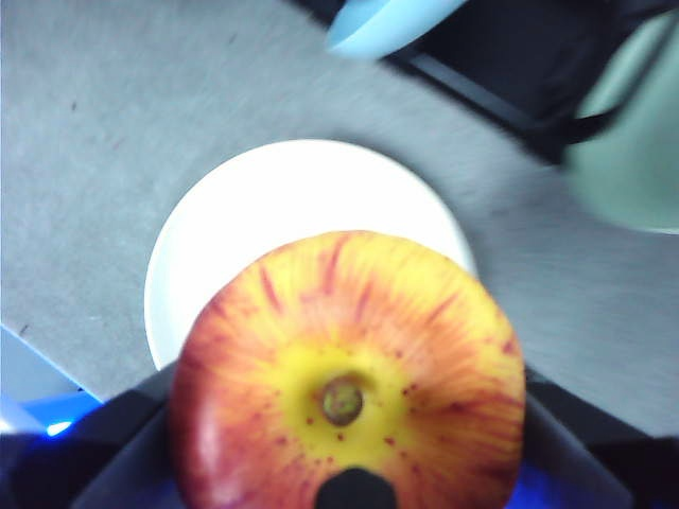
1. Find the distance between the plate located at (297, 211) and the camera.
A. 17.3 cm
B. 9.5 cm
C. 31.5 cm
D. 57.2 cm
C.
2. What depth would a depth sensor at the camera report for the apple located at (349, 376)?
A. 51.3 cm
B. 15.7 cm
C. 28.3 cm
D. 8.7 cm
D.
3. Looking at this photo, what's the depth of the point at (162, 400)?
A. 15.7 cm
B. 9.7 cm
B.
4. Compared with the point at (197, 384), is the point at (93, 306) farther from the camera?
A. No
B. Yes
B.
5. Estimate depth: the point at (524, 128).
A. 29.6 cm
B. 19.9 cm
A.
6. If you measured from the camera, would the point at (301, 144) or the point at (324, 415) be closer?
A. the point at (324, 415)
B. the point at (301, 144)
A.
7. depth of the point at (536, 441)
A. 9.6 cm
B. 19.6 cm
A.
8. Next, the distance between the apple located at (349, 376) and the plate located at (297, 211).
A. 11.7 cm
B. 23.6 cm
C. 2.9 cm
D. 5.8 cm
B.
